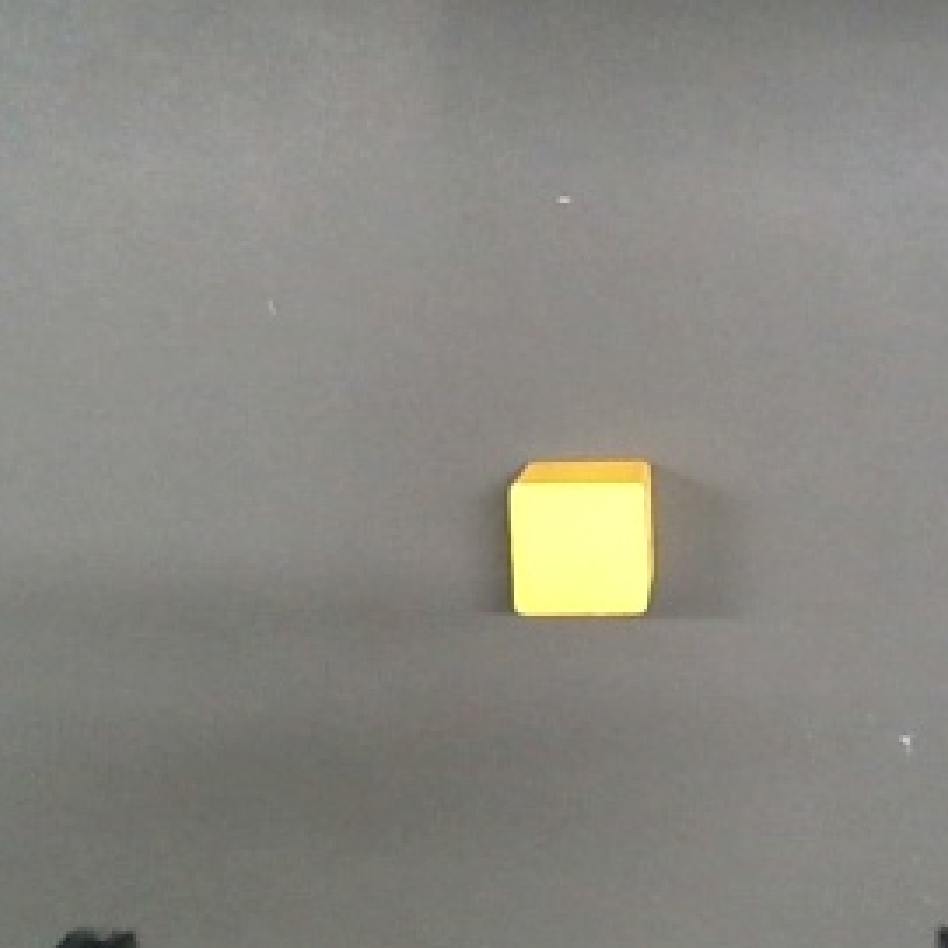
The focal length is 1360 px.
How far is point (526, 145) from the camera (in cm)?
51.9
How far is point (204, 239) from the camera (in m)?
0.535
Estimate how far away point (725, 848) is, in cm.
57.0
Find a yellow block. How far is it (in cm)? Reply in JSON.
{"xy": [578, 519], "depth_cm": 49.7}
